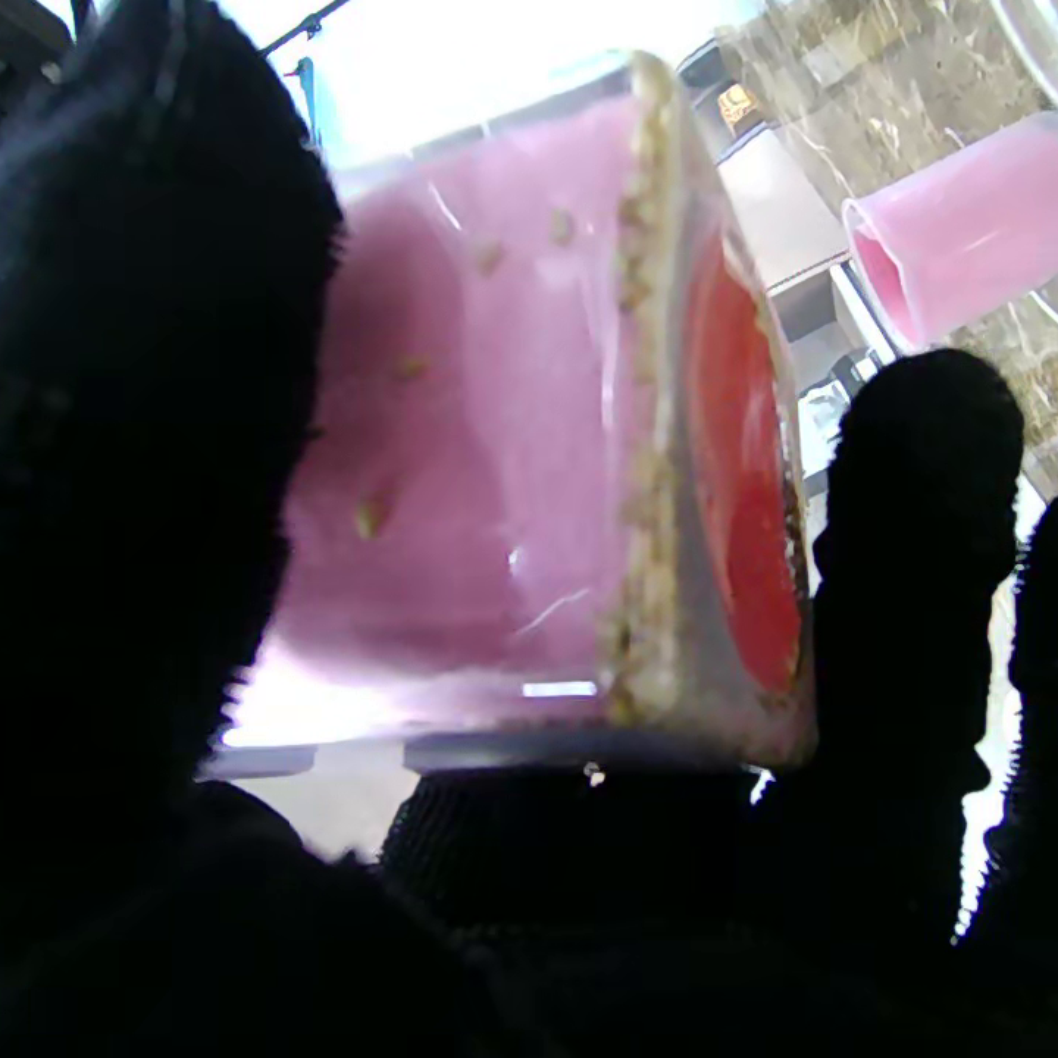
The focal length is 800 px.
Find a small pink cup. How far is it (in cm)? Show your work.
Pixel: (977, 227)
Edges: (954, 153), (1021, 297)
Size in pixels = √((1021 − 954)² + (297 − 153)²) = 159 px
Real size ≈ 5.9 cm
Distance from the camera = focal length × real size / size in pixels = 800 × 5.9 / 159 = 29.7 cm
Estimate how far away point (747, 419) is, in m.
0.09
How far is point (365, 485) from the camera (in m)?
0.08
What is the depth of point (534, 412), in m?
0.07
